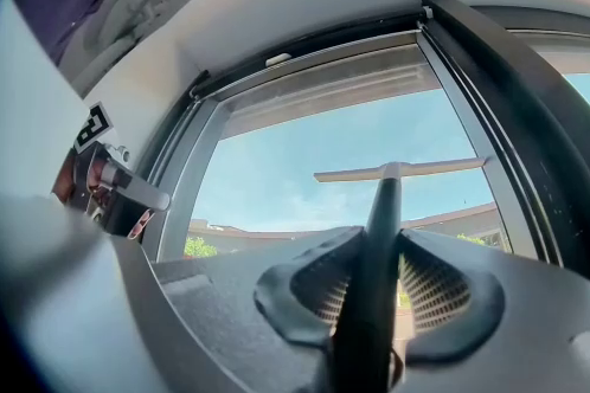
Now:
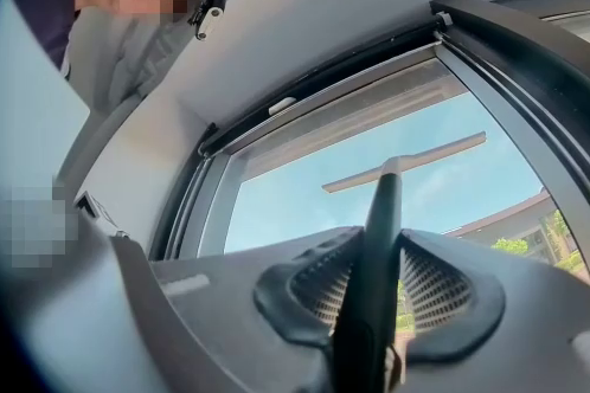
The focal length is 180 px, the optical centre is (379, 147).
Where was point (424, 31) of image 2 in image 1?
[410, 19]
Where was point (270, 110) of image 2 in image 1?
[266, 63]
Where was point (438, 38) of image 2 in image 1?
[419, 27]
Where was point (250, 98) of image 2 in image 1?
[246, 52]
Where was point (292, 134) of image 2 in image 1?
[280, 89]
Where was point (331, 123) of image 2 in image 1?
[317, 83]
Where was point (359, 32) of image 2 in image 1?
[356, 10]
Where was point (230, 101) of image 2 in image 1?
[226, 51]
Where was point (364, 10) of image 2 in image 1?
out of view
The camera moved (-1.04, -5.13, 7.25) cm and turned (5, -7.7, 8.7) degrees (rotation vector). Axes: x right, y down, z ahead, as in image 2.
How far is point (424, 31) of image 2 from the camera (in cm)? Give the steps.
In image 1: (410, 19)
Lens distortion: too large to triangulate
Depth by eye ≈ 29.6 cm
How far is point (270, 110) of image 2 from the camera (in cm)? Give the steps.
In image 1: (266, 63)
Lens distortion: too large to triangulate
Depth by eye ≈ 36.0 cm
